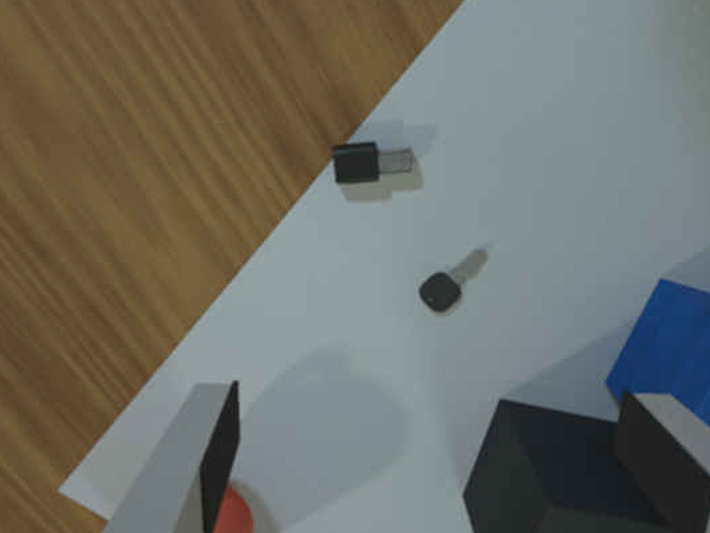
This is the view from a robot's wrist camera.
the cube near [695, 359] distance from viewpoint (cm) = 25.5
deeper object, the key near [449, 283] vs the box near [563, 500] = key
